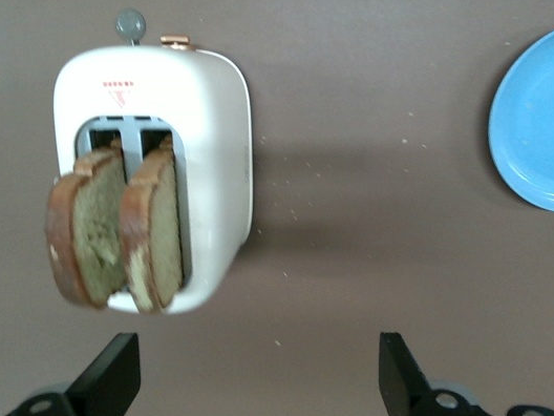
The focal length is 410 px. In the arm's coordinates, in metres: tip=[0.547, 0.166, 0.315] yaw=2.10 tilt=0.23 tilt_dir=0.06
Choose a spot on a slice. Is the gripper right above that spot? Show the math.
Slice: pixel (84, 201)
Going straight down, the gripper lands at: (305, 161)
Error right in the picture ~ -0.136 m
Error up in the picture ~ 0.023 m, after correcting for the viewing angle (in raw pixels, the point is below the landing spot)
Picture right, in the arm's axes = (cos(yaw), sin(yaw)) = (cos(2.10), sin(2.10)) = (-0.505, 0.863)
Picture up, in the arm's axes = (-sin(yaw), cos(yaw)) = (-0.863, -0.505)
Move = error right * picture right + error up * picture up = -0.136 * (-0.505, 0.863) + 0.023 * (-0.863, -0.505) = (0.049, -0.129) m
New position = tip + move = (0.547, 0.166) + (0.049, -0.129) = (0.596, 0.037) m
Length of the move = sqrt(0.049**2 + (-0.129)**2) = 0.138 m
Lined up (within 0.02 m)? 0.138 >= 0.02, so no
